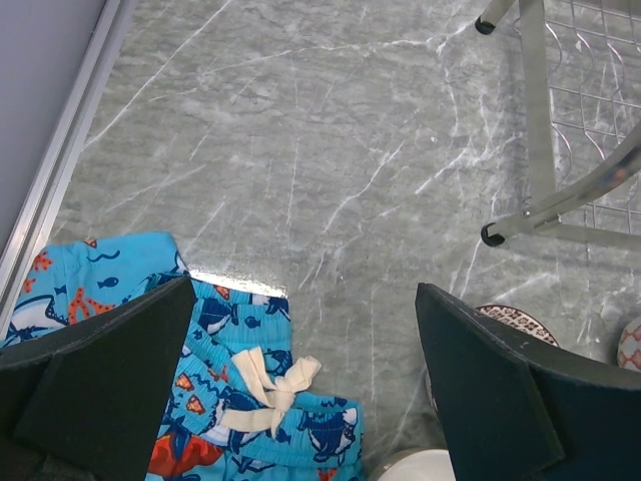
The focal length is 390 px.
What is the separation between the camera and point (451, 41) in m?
0.45

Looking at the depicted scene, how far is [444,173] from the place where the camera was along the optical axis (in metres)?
0.40

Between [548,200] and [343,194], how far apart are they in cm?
17.2

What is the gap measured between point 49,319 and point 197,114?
0.701 ft

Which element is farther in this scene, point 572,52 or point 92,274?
point 572,52

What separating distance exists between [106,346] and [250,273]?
252mm

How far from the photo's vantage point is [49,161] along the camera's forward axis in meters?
0.35

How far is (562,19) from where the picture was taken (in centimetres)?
48.8

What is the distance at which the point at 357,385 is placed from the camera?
1.092 feet

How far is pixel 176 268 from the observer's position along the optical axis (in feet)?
1.05

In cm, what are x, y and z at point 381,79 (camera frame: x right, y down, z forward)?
(6.6, -17.4, 41.7)

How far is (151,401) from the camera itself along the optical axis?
0.11 metres

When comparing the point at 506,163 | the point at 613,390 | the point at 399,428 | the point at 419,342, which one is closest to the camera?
the point at 613,390

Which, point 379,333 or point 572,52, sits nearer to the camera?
point 379,333

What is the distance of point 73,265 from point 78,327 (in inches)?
9.61

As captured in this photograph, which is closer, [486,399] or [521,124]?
[486,399]

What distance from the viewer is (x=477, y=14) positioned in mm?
465

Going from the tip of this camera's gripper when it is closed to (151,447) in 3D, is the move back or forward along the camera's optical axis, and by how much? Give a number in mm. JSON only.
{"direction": "back", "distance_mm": 34}

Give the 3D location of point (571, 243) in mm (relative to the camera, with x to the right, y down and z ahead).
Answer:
(264, 0, 406)

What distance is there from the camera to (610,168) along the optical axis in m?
0.25

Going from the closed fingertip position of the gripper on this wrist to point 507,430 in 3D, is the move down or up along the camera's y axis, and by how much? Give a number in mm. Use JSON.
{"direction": "down", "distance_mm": 20}

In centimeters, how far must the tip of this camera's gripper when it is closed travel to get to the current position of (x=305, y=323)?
19.6

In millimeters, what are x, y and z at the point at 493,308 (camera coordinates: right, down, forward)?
(137, 51, 307)

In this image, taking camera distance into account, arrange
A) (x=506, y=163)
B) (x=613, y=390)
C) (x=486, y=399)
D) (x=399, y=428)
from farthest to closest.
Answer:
(x=506, y=163)
(x=399, y=428)
(x=486, y=399)
(x=613, y=390)

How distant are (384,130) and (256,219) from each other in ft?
0.53

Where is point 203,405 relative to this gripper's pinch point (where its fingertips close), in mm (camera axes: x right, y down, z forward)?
(-76, 98, 128)

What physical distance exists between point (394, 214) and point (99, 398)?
322 millimetres
